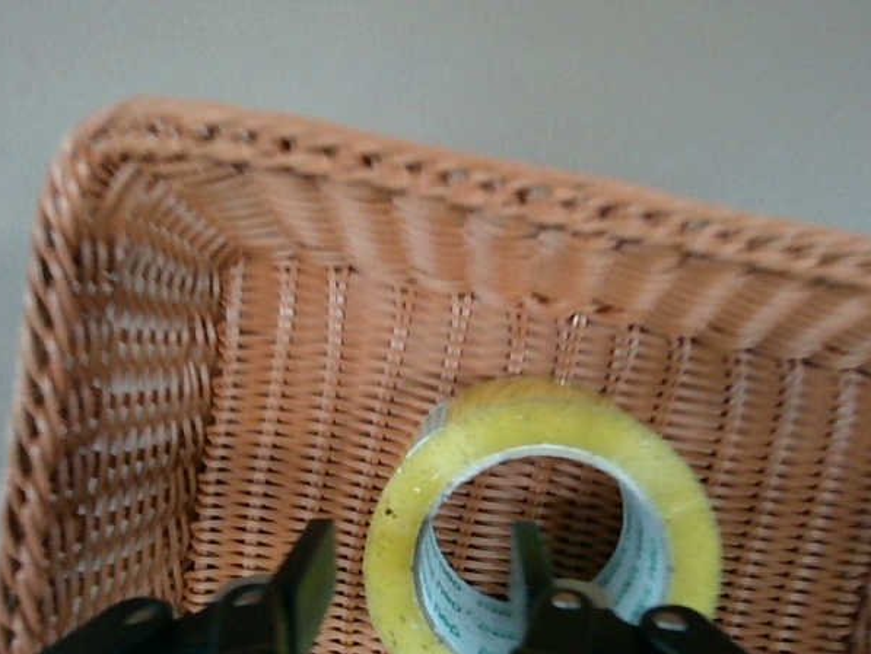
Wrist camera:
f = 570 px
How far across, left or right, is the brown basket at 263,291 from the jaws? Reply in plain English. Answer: 2.6 inches to the left to line up with the brown basket at 263,291.
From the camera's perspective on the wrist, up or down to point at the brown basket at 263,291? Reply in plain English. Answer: Go up.
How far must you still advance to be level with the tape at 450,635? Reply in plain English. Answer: That'd be 0.8 inches.
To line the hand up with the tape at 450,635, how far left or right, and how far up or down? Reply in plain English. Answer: I'd say 0.3 inches to the right and 1.3 inches down.
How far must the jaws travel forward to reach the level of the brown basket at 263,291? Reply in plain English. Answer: Still 2.7 inches.
